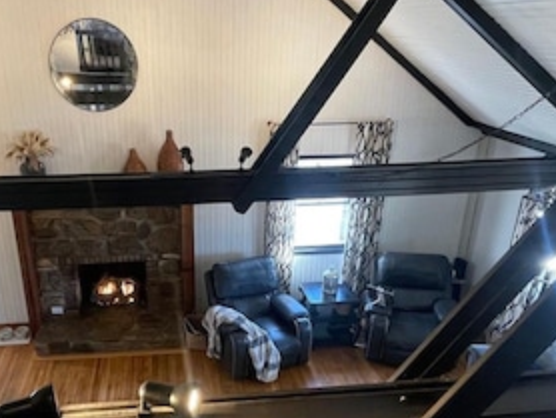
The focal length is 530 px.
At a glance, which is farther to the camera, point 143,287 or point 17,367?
point 143,287

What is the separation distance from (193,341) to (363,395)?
5107 millimetres

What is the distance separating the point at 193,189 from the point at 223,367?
2886 millimetres

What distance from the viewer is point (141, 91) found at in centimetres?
531

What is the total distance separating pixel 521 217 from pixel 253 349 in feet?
10.2

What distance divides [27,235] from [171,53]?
244 centimetres

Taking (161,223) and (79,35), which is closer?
(79,35)

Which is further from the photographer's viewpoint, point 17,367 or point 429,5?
point 17,367

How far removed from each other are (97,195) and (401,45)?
3651mm

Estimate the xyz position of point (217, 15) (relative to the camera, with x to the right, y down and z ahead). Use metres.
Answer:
(-0.63, -1.83, 5.21)

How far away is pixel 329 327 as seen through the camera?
6.09 m

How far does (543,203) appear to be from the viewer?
5.58 metres

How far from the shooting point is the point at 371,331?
5.75 meters

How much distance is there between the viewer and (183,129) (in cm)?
559

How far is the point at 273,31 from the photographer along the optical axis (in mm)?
5399

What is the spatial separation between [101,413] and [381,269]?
5577mm

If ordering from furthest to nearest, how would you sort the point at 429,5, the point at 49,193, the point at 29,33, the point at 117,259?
the point at 117,259 → the point at 29,33 → the point at 429,5 → the point at 49,193

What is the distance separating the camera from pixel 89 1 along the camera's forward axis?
4854mm

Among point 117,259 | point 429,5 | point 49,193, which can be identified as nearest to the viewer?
point 49,193

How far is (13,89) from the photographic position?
5.03 metres

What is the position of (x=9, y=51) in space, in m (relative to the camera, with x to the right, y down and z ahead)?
(-2.57, -1.48, 4.88)

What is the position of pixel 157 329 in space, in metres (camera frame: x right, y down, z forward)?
(-1.42, 1.39, 5.92)

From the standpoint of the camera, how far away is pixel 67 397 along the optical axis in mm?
4791
